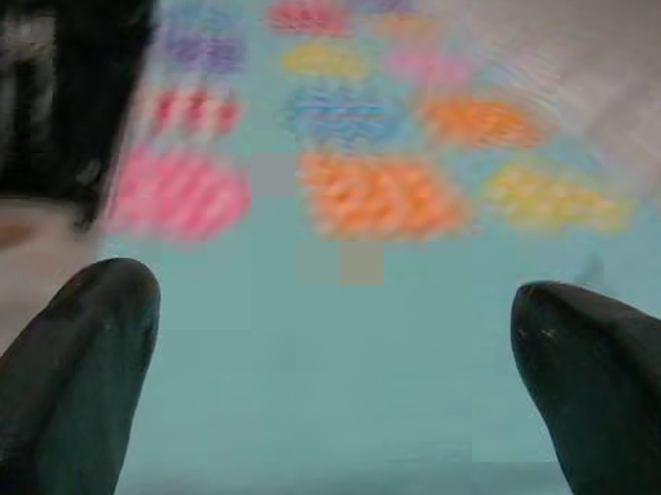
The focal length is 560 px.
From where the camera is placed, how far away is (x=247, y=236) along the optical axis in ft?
1.380

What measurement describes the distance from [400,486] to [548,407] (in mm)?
214

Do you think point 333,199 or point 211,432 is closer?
point 211,432

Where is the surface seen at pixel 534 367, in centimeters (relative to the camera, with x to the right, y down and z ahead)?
(3.4, 2.0, 9.5)

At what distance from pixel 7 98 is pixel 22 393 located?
1.139 m

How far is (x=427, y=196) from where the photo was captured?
1.660ft

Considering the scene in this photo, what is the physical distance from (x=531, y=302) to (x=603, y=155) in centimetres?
61.2

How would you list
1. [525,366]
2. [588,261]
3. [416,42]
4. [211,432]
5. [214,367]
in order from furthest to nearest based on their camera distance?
1. [416,42]
2. [588,261]
3. [214,367]
4. [211,432]
5. [525,366]

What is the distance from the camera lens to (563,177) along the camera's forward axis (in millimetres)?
574

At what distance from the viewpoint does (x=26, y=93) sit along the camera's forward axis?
3.301ft

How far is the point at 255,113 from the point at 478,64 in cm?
40.7

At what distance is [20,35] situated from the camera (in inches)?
39.25

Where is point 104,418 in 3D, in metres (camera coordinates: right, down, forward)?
(-0.031, 0.024, 0.074)

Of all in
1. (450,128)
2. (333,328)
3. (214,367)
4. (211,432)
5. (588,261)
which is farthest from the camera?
(450,128)

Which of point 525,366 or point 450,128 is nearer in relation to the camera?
point 525,366

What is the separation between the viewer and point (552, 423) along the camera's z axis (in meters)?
0.090

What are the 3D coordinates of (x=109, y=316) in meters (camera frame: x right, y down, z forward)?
(-0.032, 0.010, 0.077)

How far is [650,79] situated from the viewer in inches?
35.27

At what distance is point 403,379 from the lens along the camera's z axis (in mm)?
327

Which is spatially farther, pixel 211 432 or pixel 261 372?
pixel 261 372

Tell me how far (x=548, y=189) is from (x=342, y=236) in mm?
233

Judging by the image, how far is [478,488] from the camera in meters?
0.288
